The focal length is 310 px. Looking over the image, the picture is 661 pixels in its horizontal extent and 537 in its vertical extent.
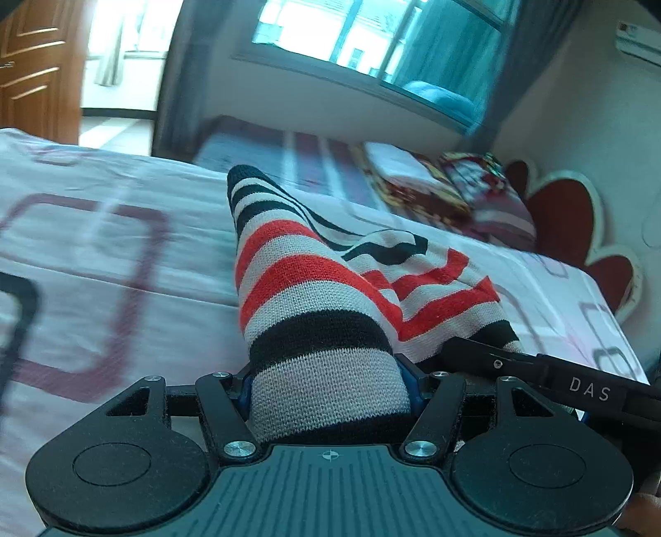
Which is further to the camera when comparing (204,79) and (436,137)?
(436,137)

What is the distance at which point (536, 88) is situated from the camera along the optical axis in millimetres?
1503

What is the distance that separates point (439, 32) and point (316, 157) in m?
2.48

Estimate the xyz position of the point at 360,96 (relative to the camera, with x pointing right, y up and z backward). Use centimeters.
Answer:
(15.3, 114.7, -158.6)

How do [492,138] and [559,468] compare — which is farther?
[492,138]

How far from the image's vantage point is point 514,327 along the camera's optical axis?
1.379ft

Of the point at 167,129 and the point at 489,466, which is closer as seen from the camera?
the point at 489,466

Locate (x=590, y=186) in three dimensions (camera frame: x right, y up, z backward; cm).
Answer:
(148.9, 58.5, -125.2)

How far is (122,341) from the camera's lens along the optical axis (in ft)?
0.62

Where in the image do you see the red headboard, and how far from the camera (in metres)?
[578,223], 1.346 metres

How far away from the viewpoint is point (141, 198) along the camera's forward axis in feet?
1.03

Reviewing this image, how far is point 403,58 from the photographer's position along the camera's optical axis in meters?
2.46

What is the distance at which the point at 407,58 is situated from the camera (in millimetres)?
2460

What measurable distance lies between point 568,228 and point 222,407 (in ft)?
6.54

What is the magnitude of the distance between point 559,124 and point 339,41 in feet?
5.32

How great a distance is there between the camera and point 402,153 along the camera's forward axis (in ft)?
4.95

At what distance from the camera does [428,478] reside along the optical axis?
0.05 metres

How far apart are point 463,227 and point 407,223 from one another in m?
1.08
